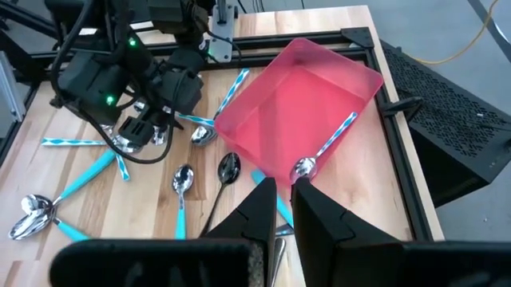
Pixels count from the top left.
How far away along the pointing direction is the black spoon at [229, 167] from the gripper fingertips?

0.303 m

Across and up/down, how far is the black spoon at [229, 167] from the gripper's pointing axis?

0.061 m left; 0.134 m down

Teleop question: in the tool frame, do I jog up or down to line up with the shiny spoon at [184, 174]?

down

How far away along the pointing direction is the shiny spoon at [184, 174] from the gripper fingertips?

0.304 m

